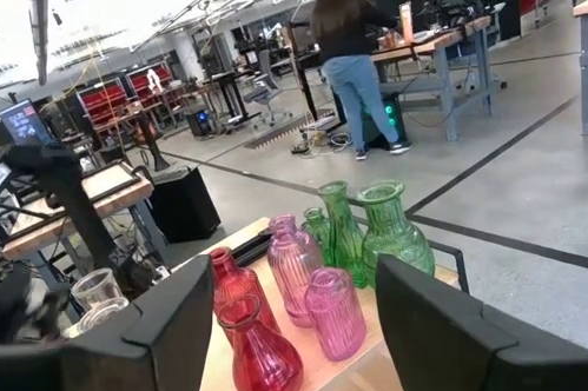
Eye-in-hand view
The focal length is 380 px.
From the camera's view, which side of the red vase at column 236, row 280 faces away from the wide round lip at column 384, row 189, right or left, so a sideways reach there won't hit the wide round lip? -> left
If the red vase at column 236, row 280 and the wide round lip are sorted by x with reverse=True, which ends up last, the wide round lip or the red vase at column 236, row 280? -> the red vase
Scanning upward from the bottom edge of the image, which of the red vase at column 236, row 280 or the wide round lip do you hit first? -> the red vase
